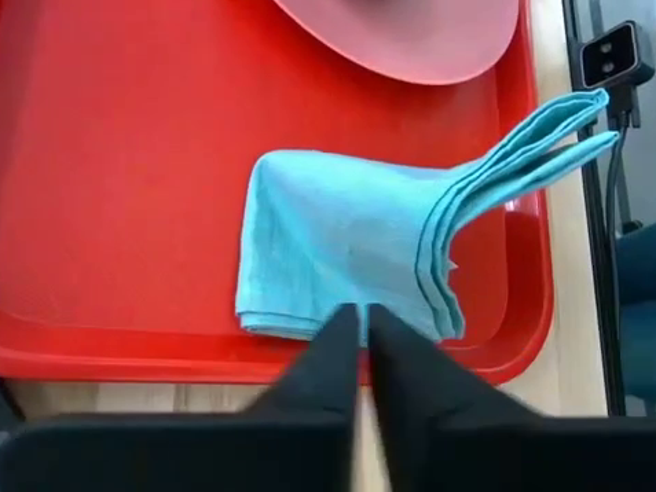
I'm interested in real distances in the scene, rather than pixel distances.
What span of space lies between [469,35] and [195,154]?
0.215m

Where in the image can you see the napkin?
[337,246]

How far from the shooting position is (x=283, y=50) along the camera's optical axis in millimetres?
263

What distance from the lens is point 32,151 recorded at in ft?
0.638

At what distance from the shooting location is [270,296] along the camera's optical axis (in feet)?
0.712

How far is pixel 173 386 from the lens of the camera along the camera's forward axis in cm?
20.3

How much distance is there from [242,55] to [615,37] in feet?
1.006

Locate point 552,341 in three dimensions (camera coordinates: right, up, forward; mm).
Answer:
(162, -69, 321)

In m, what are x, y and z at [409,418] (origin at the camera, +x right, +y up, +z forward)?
(0.012, -0.026, 0.066)

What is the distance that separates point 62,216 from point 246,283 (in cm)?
8.6

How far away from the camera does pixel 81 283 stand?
0.193m

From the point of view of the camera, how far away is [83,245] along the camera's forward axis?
0.196m

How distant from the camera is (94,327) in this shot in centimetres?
19.2

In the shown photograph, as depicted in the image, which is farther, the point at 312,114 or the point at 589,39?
the point at 589,39

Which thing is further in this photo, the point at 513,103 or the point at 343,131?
the point at 513,103

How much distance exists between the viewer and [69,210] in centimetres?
19.6

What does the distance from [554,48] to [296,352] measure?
0.356 m

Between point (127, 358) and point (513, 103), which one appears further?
point (513, 103)
